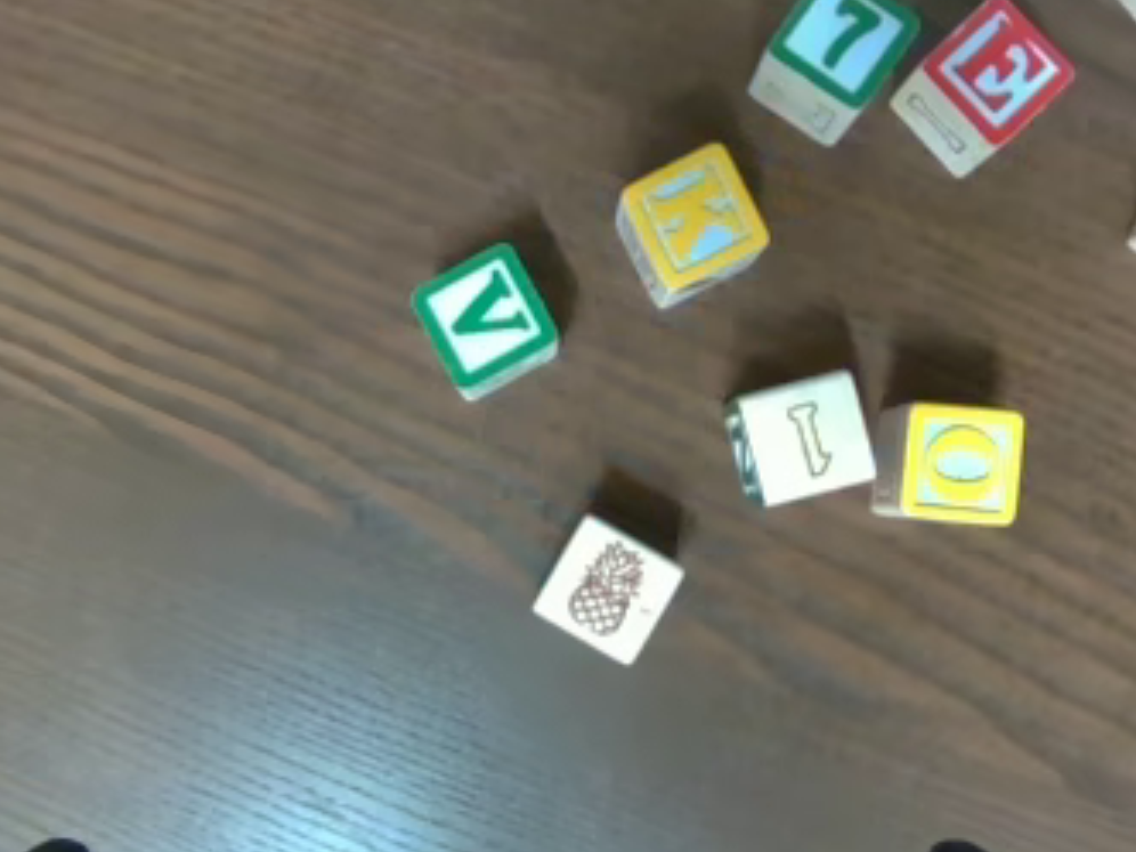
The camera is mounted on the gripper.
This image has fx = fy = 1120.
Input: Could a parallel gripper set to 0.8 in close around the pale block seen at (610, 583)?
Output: no
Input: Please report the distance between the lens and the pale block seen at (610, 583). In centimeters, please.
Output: 29.3
